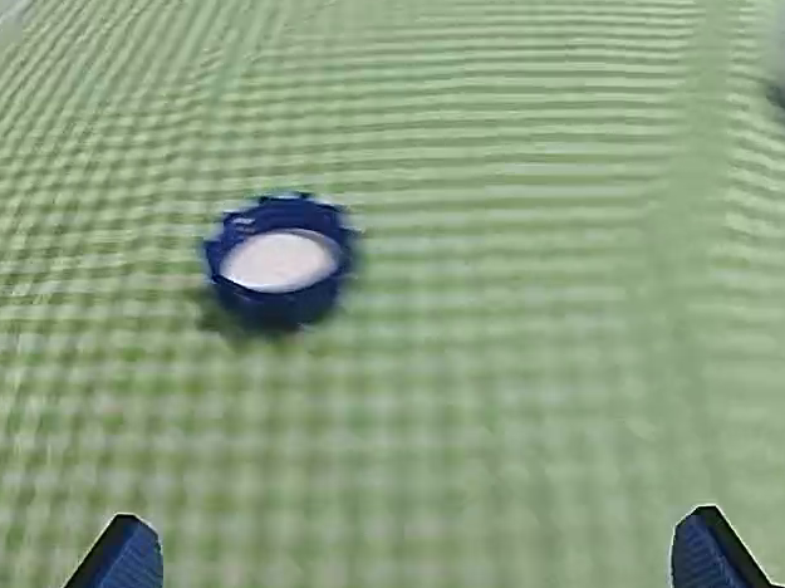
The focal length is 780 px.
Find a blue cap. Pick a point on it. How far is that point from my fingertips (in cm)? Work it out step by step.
Where the fingertips would meet: pixel (425, 526), depth: about 12.9 cm
Blue cap: pixel (284, 266), depth: about 26.2 cm
Ahead = object depth - fingertip depth = 26.2 - 12.9 = 13.3 cm
Right of the fingertips: about -4.7 cm
Down from the fingertips: about -5.2 cm
Straight-line distance = sqrt(ahead^2 + right^2 + down^2) = sqrt(13.3^2 + (-4.7)^2 + (-5.2)^2) = 15.0 cm
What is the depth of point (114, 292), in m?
0.269
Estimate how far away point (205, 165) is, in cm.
31.8
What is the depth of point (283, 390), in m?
0.237
